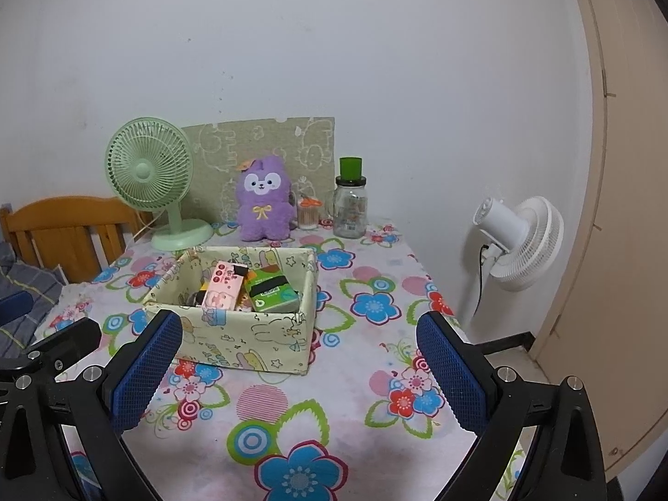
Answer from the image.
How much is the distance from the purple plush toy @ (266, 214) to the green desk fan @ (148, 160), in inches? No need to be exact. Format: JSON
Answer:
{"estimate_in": 12}
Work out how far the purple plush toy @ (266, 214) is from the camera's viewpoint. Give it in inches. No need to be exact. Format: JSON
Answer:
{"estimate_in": 26}
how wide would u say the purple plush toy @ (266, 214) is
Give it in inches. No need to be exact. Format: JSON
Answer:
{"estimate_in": 5}
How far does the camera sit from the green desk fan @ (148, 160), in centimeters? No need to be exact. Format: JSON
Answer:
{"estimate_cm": 52}
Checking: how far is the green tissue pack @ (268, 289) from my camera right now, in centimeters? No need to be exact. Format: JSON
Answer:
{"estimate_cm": 34}
